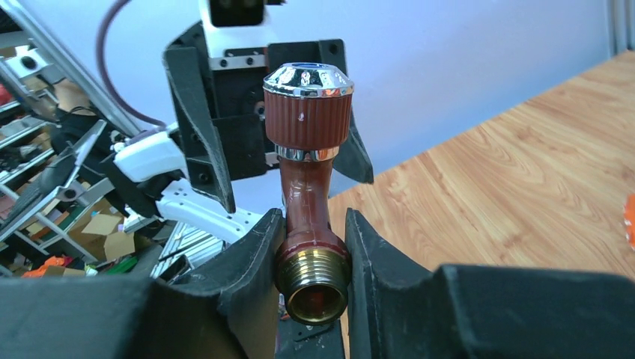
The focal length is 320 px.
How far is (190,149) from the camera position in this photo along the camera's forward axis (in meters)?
0.231

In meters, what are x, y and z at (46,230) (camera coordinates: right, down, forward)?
(-3.020, 0.601, 3.591)

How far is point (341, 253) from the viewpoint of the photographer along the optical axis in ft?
0.383

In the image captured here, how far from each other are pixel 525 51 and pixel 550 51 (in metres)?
0.056

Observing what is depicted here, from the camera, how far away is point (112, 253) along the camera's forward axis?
320.5 centimetres

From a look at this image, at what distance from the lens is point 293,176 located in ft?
0.456

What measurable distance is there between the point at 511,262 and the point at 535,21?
0.530m

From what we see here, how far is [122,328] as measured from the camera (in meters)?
0.031

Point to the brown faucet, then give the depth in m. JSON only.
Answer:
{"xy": [307, 120], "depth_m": 0.123}

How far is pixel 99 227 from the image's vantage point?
3.325m

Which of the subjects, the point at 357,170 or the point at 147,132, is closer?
the point at 357,170

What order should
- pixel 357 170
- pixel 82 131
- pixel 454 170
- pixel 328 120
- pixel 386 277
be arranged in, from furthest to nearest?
pixel 82 131 → pixel 454 170 → pixel 357 170 → pixel 328 120 → pixel 386 277

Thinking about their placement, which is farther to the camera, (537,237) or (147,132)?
(147,132)

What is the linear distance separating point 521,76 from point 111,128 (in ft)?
3.022

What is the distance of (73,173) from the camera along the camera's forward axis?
0.607 metres

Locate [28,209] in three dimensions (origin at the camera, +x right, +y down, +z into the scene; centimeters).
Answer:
(-58.0, 6.4, 64.6)

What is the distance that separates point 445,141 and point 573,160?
0.251 m

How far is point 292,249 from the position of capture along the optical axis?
117 mm
